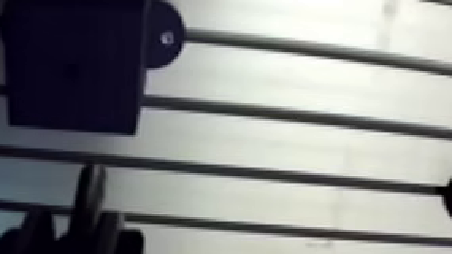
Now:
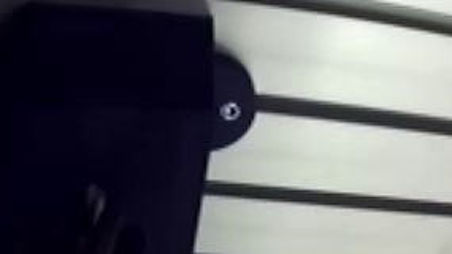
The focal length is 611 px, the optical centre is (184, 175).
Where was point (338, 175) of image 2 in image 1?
[252, 91]
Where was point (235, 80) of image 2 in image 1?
[171, 17]
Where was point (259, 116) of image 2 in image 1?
[187, 45]
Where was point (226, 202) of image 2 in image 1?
[173, 114]
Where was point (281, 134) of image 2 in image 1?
[207, 58]
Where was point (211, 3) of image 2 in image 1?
out of view
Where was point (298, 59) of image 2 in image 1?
[213, 3]
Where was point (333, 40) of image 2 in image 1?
out of view
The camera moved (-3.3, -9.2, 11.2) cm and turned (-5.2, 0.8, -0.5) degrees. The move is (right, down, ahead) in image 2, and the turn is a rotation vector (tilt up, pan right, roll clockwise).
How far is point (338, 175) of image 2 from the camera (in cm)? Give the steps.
Match in image 1: (252, 91)
Lens distortion: small
Corrected for the turn = (252, 91) rotated by (5.2, -0.8, 0.5) degrees = (245, 34)
Shift in y = 34 - 175 = -141 px
Pixels from centre = 34 - 175 = -141 px
Depth = (focal length * move down - pixels from centre * move ahead) / shift = (611 * (-9.2) - (-141) * 11.2) / (-141) = (-5621.2 - (-1579.2)) / (-141) = -4042 / (-141) = 28.7 cm
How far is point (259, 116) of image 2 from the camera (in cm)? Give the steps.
Match in image 1: (187, 45)
Lens distortion: small
Corrected for the turn = (187, 45) rotated by (5.2, -0.8, 0.5) degrees = (180, -14)
Shift in y = -14 - 116 = -130 px
Pixels from centre = -14 - 175 = -189 px
Depth = (focal length * move down - pixels from centre * move ahead) / shift = (611 * (-9.2) - (-189) * 11.2) / (-130) = (-5621.2 - (-2116.8)) / (-130) = -3504.4 / (-130) = 27.0 cm
